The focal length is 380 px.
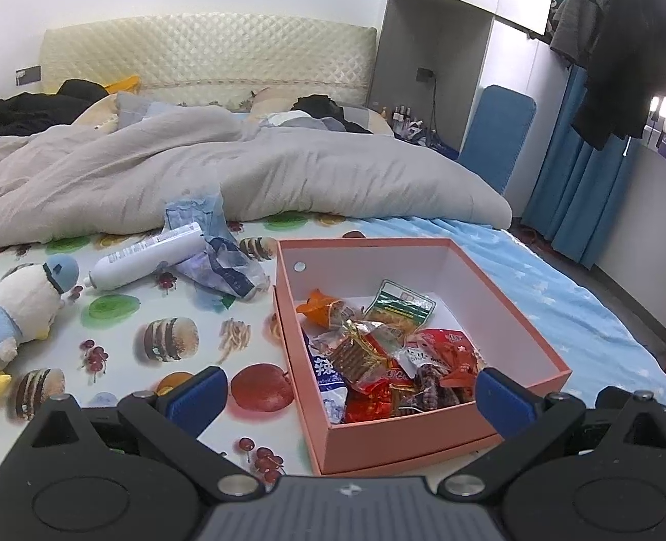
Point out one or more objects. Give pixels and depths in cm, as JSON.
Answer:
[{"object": "box", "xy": [403, 433], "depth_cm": 34.1}]

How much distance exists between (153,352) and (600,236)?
2401 millimetres

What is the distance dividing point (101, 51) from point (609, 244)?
10.166 ft

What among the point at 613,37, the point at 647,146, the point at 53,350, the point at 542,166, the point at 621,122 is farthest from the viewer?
the point at 542,166

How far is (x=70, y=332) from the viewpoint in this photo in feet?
1.646

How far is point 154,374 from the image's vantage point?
0.476 metres

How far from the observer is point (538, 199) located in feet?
7.568

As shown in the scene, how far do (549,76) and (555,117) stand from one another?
0.997 feet

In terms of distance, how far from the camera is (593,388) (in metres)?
0.528

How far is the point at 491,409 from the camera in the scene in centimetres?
11.5

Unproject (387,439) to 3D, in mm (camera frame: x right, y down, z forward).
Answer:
(51, 161, 341)

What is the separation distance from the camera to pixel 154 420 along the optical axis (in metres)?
0.080

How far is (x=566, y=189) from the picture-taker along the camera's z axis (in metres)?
2.078

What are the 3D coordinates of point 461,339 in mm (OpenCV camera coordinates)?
(209, 113, 598)

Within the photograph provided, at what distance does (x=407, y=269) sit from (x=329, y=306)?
0.586ft

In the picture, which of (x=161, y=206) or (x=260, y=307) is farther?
(x=161, y=206)

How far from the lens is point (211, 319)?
0.584 meters

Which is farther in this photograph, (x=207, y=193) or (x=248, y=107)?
(x=248, y=107)
